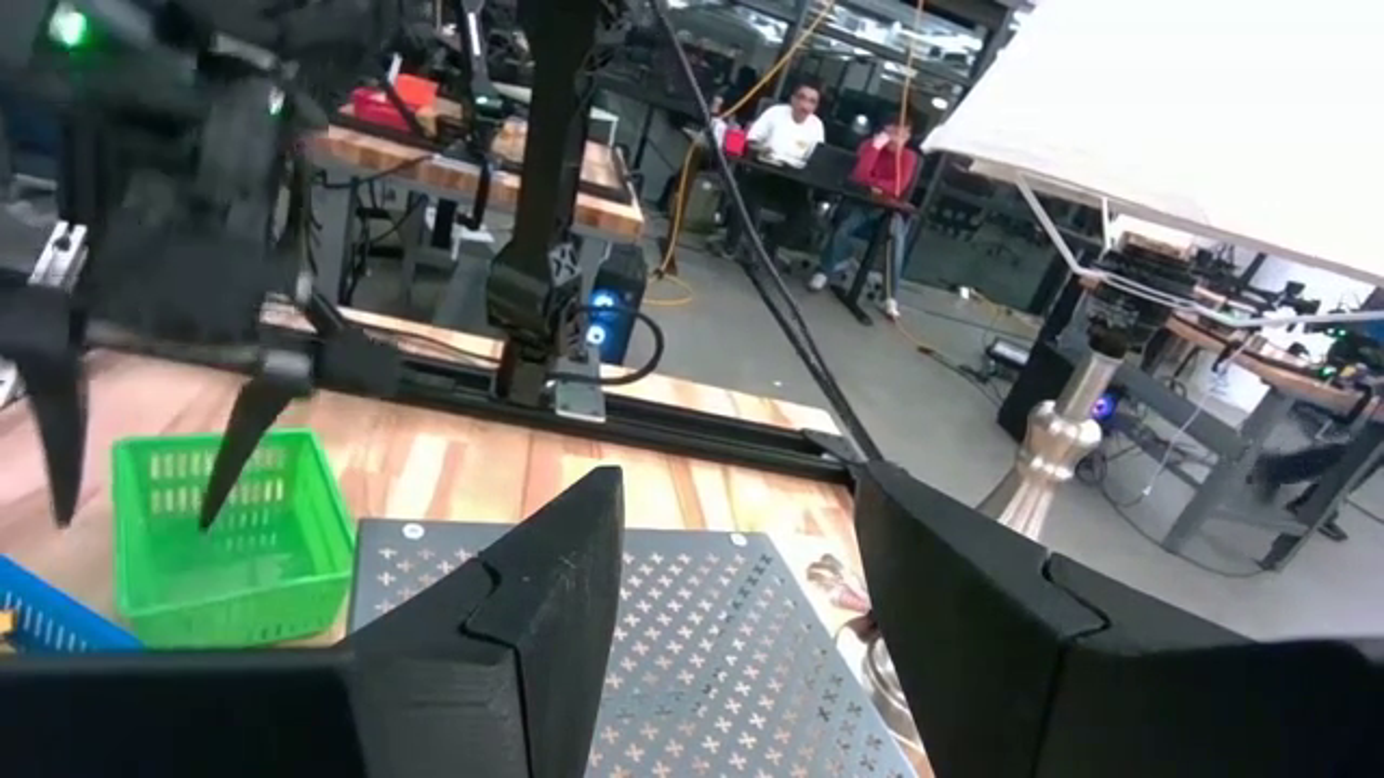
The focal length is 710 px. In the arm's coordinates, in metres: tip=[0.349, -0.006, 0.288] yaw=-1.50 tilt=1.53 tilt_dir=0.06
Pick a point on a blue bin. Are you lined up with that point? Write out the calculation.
Blue bin: pixel (59, 627)
Where the gripper would land if lowered vertically: below the picture
Error right in the picture ≈ -0.242 m
Error up in the picture ≈ 0.154 m
Picture right, in the arm's axes = (cos(yaw), sin(yaw)) = (cos(-1.50), sin(-1.50)) = (0.071, -0.997)
Picture up, in the arm's axes = (-sin(yaw), cos(yaw)) = (0.997, 0.071)
Move = error right × picture right + error up × picture up = -0.242 × (0.071, -0.997) + 0.154 × (0.997, 0.071) = (0.136, 0.252) m
Goal = tip + move = (0.349, -0.006) + (0.136, 0.252) = (0.485, 0.246) m
Distance to move = √(0.136² + 0.252²) = 0.286 m
Lined up (within 0.02 m)? 0.286 ≥ 0.02, so no
